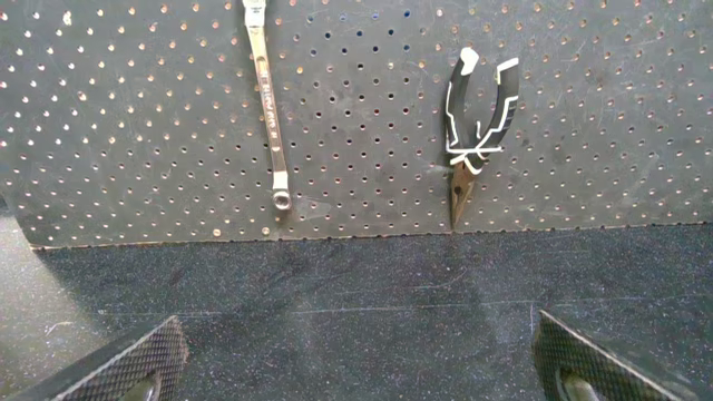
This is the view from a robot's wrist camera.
The pliers at 508,94: still ahead of the fingertips after they advance 10 cm in the direction they face? Yes or no?
yes

In this wrist-cam shot, is the pliers at 508,94 on the left or the right side of the fingers?
right

How far the fingers are from the wrench at 267,106?
about 25.1 cm

